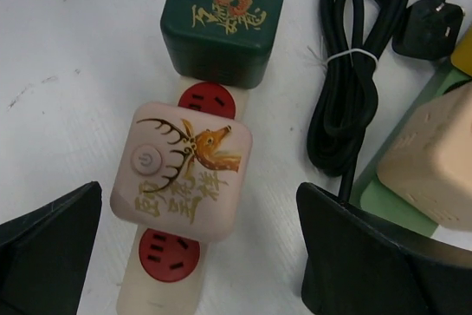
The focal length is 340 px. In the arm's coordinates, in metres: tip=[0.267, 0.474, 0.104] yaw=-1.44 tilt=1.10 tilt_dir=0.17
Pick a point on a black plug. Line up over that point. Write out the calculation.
Black plug: pixel (426, 36)
Spot straight below the gripper: (198, 191)
Error right in the picture ≈ 0.147 m
Error up in the picture ≈ 0.109 m
Picture right, in the arm's axes = (cos(yaw), sin(yaw)) = (cos(-1.44), sin(-1.44)) = (0.130, -0.991)
Picture up, in the arm's axes = (-sin(yaw), cos(yaw)) = (0.991, 0.130)
Move = error right · picture right + error up · picture up = 0.147 · (0.130, -0.991) + 0.109 · (0.991, 0.130) = (0.127, -0.132) m
Goal = tip + move = (0.267, 0.474) + (0.127, -0.132) = (0.394, 0.342) m
Distance to move = √(0.127² + (-0.132)²) = 0.183 m
Already lined up (within 0.02 m)? 0.183 ≥ 0.02, so no
